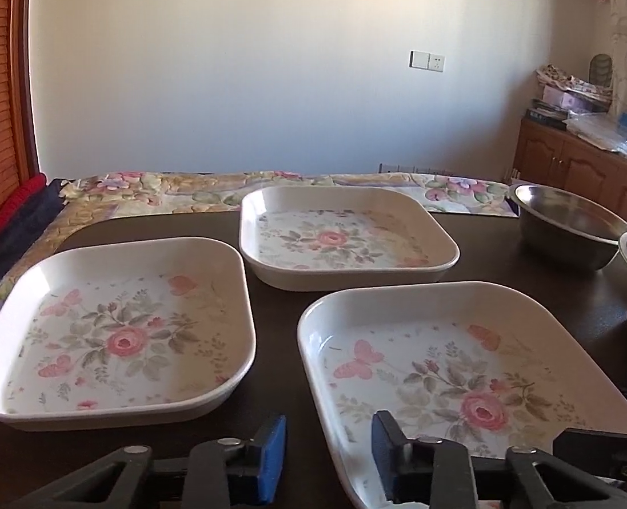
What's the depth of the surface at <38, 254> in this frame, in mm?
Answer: 704 millimeters.
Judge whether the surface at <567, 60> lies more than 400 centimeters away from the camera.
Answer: No.
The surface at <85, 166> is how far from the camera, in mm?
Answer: 1816 millimeters.
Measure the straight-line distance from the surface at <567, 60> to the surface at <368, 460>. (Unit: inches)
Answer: 94.6 inches.
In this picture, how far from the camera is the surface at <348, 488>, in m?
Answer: 0.119 meters.
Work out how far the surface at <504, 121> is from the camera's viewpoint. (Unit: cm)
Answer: 195.5 centimeters.
